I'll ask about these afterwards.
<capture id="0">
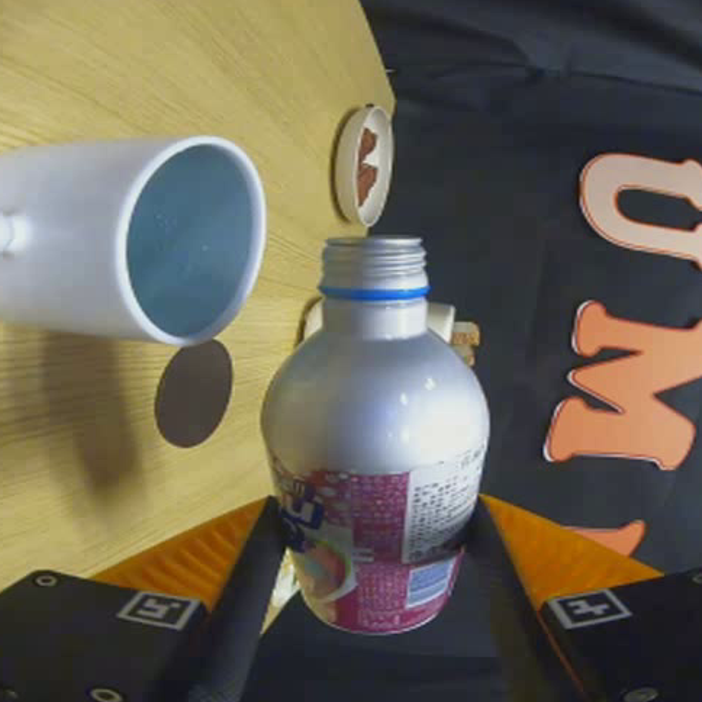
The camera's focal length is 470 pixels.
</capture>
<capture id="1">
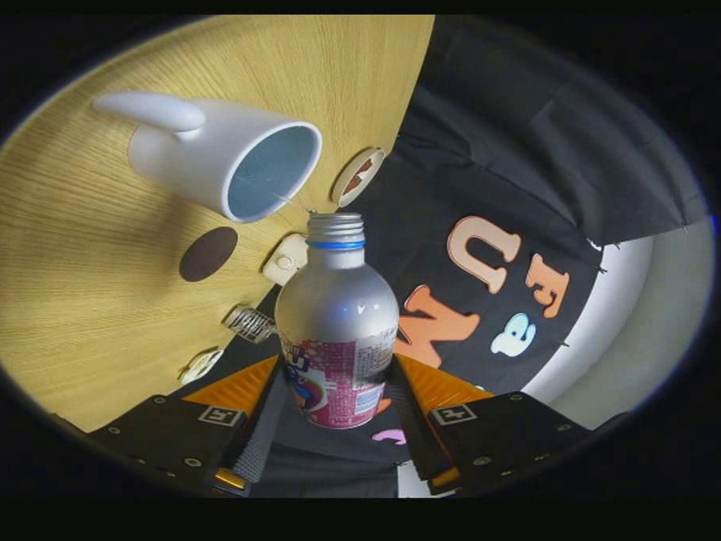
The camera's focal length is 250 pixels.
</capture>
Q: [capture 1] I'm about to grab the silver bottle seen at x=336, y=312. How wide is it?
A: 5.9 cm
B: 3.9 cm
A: A
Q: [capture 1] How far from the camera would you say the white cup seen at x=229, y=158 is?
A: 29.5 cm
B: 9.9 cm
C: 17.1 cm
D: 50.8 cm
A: B
